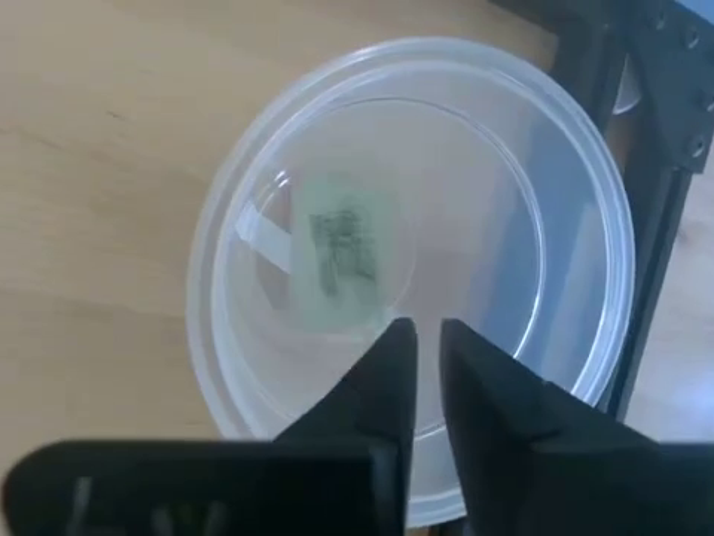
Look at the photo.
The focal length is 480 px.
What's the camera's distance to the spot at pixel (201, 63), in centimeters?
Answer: 16.1 cm.
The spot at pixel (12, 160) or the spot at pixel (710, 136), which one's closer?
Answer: The spot at pixel (12, 160).
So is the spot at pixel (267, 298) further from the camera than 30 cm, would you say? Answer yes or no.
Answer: No.
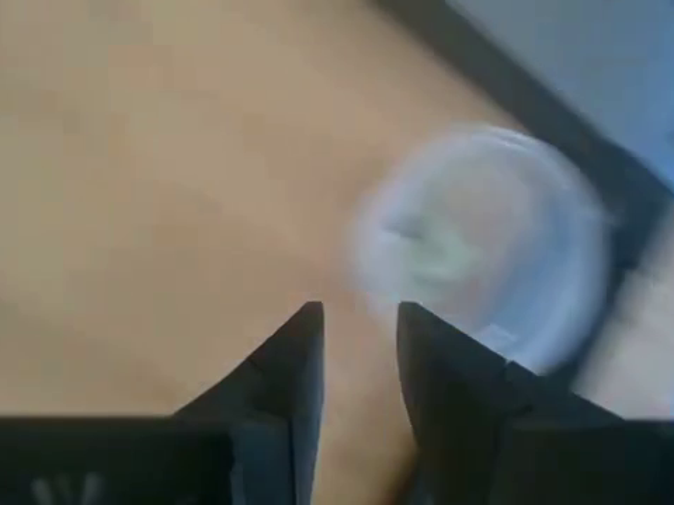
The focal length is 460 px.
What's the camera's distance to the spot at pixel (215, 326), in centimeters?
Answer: 24.2 cm.
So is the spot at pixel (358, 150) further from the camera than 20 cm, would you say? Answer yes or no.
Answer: Yes.
